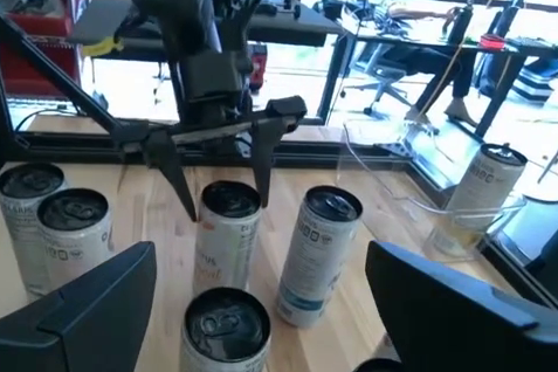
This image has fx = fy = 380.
Operator: In the camera image, which side of the black-topped can at pixel 74,214 is the hand on: right or left?
Robot: right
Operator: The soda can at pixel 229,198 is where the black-topped can at pixel 74,214 has to end up. Which way does it move, left or right?
Robot: right
Operator: would the gripper's fingertips end up beyond the soda can at pixel 229,198 after going 10 centimetres forward? (yes/no)
Robot: no
